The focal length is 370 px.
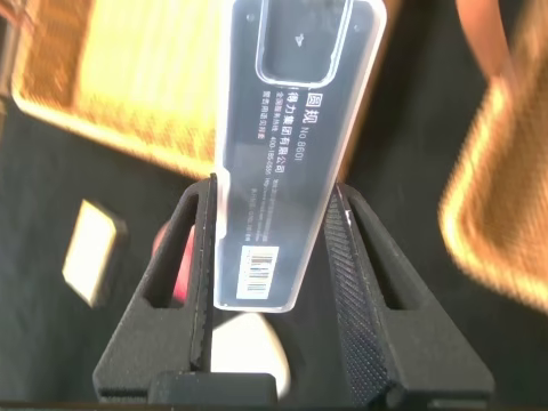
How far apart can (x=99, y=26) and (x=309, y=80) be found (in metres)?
0.423

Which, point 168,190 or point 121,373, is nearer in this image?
point 121,373

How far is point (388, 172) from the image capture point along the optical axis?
0.264 metres

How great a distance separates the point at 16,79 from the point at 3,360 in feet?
1.308

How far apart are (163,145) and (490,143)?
27.9cm

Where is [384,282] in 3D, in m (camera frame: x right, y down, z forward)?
(0.026, 0.018, 0.091)

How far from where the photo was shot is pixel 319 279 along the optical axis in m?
0.282

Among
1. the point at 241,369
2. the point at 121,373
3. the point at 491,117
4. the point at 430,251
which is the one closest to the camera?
the point at 121,373

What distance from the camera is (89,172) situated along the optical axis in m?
0.427

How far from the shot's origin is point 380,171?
0.873 ft

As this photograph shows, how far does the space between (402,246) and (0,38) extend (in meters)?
1.893

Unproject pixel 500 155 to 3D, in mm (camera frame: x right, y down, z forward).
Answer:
(131, -29, 227)

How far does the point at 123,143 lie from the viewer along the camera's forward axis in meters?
0.299

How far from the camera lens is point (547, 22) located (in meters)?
0.204

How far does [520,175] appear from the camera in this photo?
0.734 ft

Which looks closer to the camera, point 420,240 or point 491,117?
point 491,117

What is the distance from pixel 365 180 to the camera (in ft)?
0.888

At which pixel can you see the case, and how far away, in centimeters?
(296, 114), 9.7 centimeters
